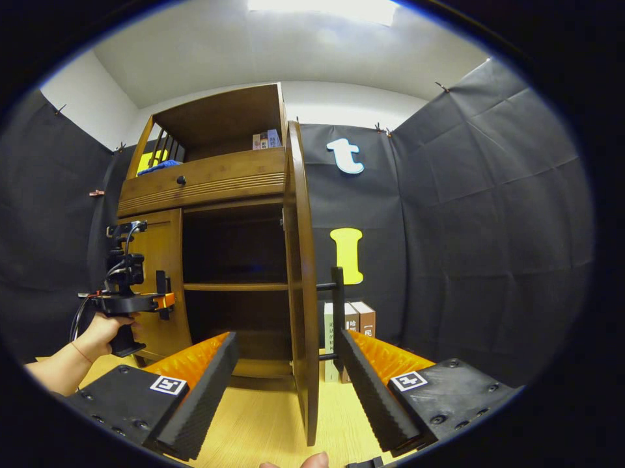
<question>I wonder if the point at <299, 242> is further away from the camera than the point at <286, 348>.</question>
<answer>no</answer>
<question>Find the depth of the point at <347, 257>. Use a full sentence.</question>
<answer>From the viewpoint of this photo, the point at <347, 257> is 1.00 m away.</answer>
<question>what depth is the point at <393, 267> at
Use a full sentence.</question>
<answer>The camera is separated from the point at <393, 267> by 1.02 m.</answer>
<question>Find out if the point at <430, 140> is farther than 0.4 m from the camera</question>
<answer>yes</answer>
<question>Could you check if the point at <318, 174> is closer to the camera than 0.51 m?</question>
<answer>no</answer>
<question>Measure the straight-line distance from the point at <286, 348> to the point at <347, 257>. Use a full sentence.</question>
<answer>The Euclidean distance from the point at <286, 348> to the point at <347, 257> measures 0.55 m.</answer>
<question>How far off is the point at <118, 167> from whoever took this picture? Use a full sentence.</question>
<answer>Measured from the camera, the point at <118, 167> is 0.85 m away.</answer>
